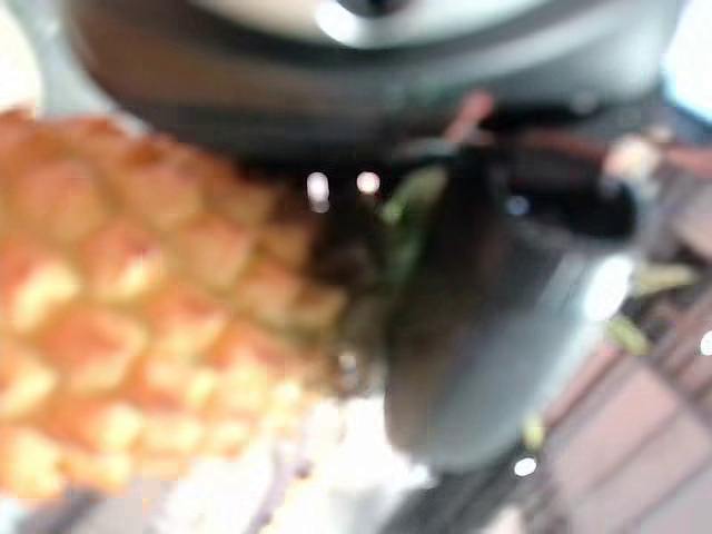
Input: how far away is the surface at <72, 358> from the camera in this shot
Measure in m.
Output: 0.064m
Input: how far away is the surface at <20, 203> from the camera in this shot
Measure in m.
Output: 0.061m
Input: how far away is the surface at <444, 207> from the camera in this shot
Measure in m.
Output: 0.055m
